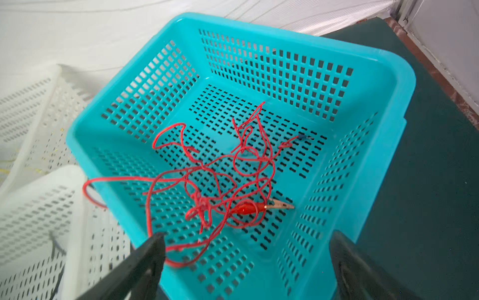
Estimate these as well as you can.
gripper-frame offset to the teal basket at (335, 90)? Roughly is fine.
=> Go 12 centimetres to the right, 5 centimetres up and 17 centimetres forward.
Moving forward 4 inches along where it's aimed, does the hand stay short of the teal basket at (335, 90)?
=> yes
